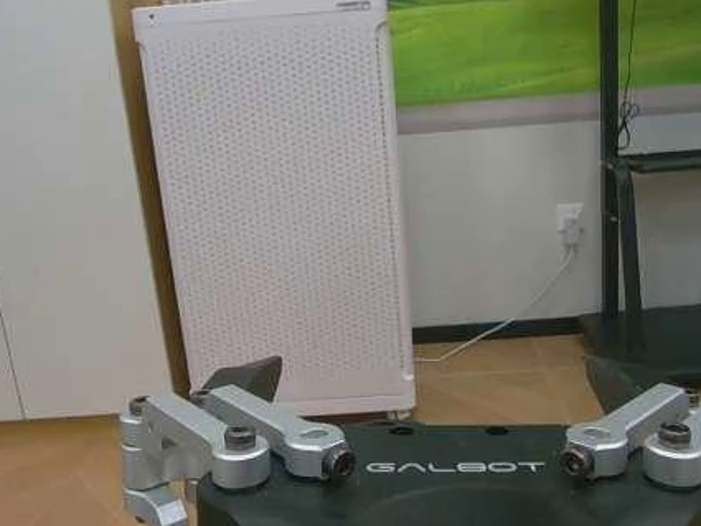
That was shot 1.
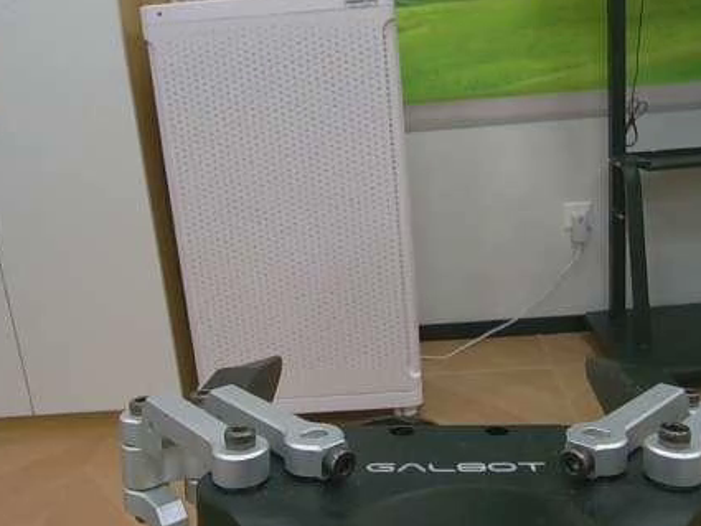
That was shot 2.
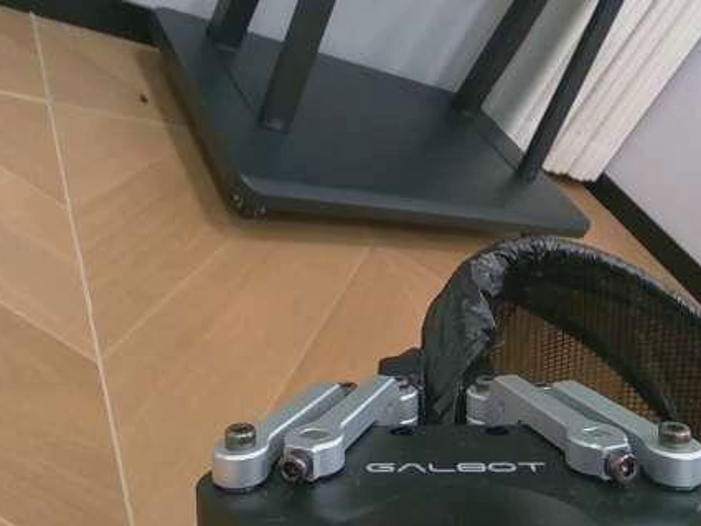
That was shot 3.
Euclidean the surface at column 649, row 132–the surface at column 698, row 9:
29 cm
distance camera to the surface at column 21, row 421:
49 cm
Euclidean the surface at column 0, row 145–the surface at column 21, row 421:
34 cm
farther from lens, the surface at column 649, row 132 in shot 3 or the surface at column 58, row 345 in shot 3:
The surface at column 649, row 132 in shot 3
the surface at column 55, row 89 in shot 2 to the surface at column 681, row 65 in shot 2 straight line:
169 cm
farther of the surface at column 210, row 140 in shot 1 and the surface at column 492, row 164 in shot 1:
The surface at column 492, row 164 in shot 1
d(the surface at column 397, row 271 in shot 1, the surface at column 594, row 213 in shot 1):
80 cm
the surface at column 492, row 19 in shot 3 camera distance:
126 cm
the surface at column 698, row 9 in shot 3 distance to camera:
125 cm
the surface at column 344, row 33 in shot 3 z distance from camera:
115 cm
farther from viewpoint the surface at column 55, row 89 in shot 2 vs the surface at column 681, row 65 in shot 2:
The surface at column 681, row 65 in shot 2
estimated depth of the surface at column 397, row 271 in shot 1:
154 cm
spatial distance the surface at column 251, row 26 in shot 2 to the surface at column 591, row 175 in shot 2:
112 cm
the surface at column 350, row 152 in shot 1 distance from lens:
147 cm
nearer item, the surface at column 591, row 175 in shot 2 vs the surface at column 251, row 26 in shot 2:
The surface at column 251, row 26 in shot 2
